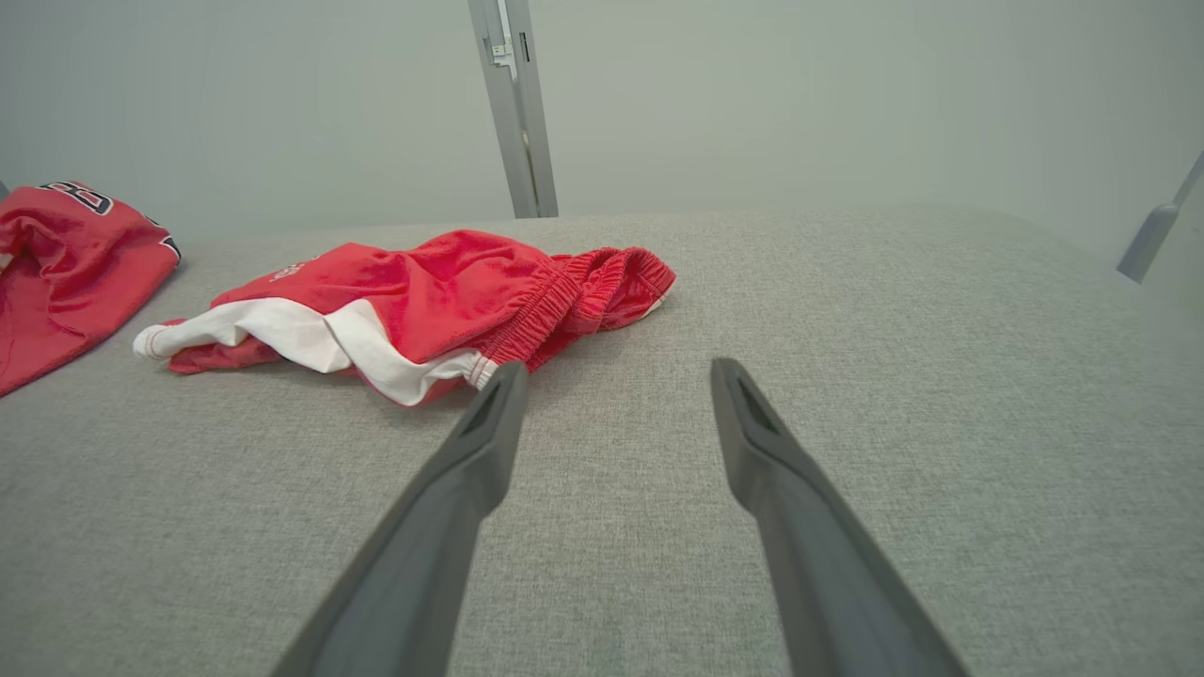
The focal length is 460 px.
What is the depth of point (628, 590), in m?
0.165
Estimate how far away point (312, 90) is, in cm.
66.3
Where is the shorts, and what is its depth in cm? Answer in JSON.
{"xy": [424, 291], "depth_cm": 23.9}
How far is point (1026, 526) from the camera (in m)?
0.170
